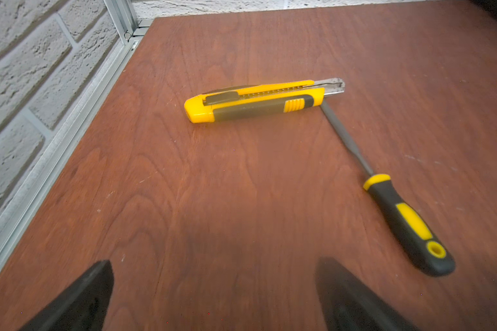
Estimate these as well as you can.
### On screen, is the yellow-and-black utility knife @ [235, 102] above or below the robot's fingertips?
above

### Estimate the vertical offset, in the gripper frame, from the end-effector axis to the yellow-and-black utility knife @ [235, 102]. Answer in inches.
1.0 inches up

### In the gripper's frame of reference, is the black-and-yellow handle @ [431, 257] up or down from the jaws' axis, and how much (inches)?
0.9 inches down

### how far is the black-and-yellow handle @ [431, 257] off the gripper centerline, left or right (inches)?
4.8 inches to the right

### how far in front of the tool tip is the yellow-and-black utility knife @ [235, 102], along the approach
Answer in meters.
about 0.142 meters

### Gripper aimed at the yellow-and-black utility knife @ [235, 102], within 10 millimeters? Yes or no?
no

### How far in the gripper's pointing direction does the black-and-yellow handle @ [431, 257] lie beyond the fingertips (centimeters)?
about 2.0 centimeters

